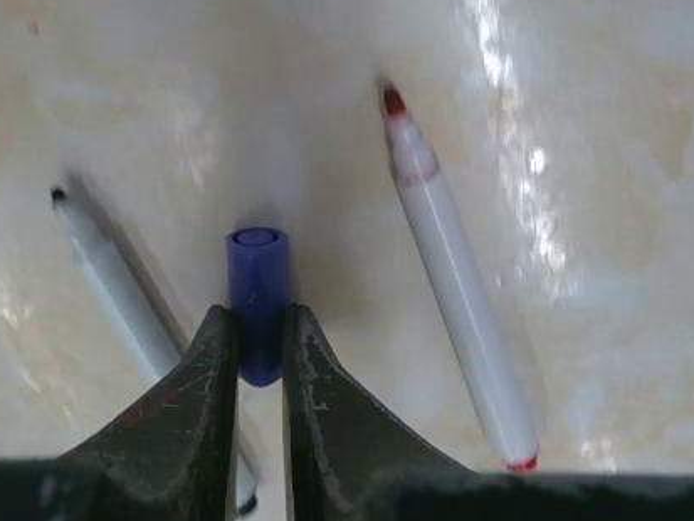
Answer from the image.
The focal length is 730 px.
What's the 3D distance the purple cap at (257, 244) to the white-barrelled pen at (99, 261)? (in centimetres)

~3.2 centimeters

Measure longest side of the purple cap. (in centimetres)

3.3 centimeters, roughly.

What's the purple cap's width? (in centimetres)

Somewhere near 1.1 centimeters.

